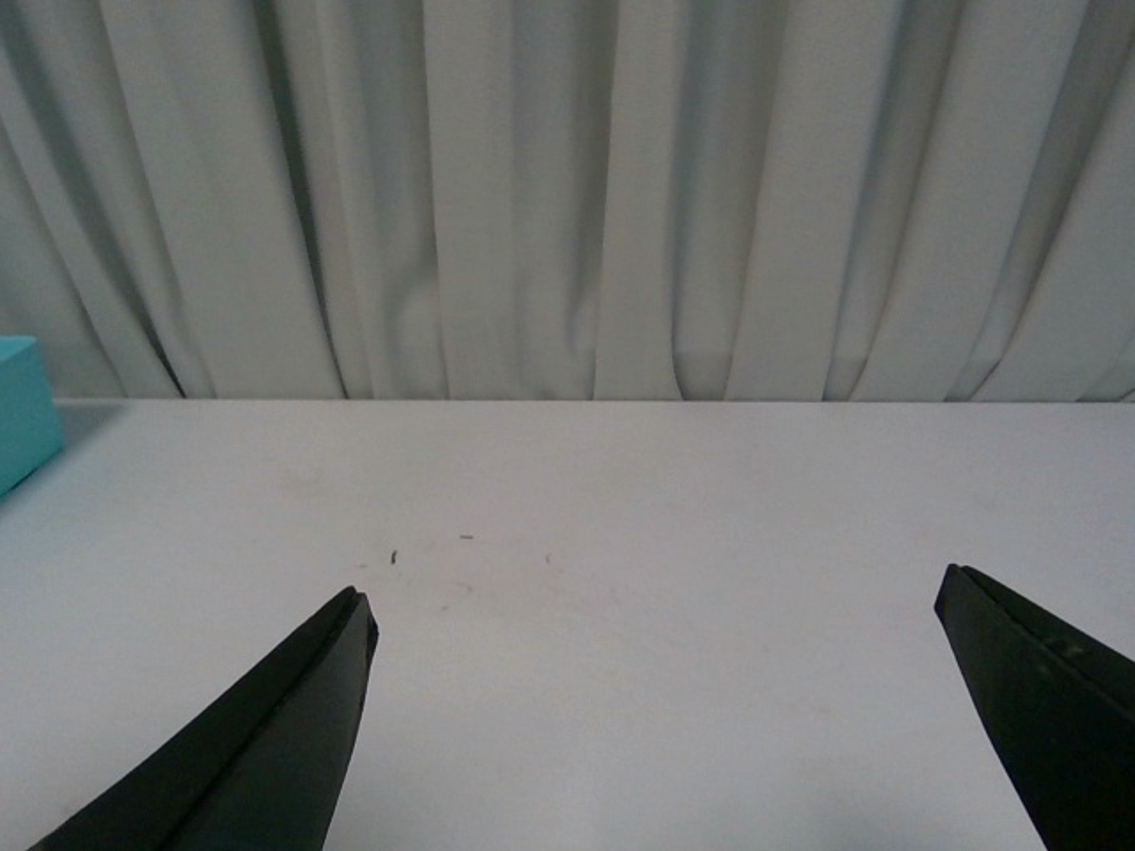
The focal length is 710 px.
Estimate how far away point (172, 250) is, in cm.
57.3
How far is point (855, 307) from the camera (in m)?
0.609
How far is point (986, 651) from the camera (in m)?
0.090
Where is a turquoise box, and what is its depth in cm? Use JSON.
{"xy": [29, 421], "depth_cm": 57.5}
